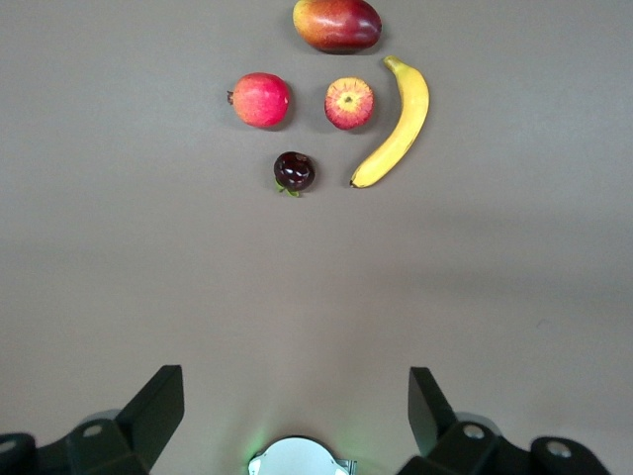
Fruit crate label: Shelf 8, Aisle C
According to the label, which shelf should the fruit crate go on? Shelf 8
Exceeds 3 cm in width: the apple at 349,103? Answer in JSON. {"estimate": true}
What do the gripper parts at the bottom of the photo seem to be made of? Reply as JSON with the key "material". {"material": "plastic"}
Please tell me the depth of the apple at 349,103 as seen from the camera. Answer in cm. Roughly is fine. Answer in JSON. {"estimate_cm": 51}
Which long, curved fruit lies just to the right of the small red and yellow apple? The banana
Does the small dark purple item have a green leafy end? Yes, it does.
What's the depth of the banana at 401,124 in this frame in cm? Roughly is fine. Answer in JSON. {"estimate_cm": 54}
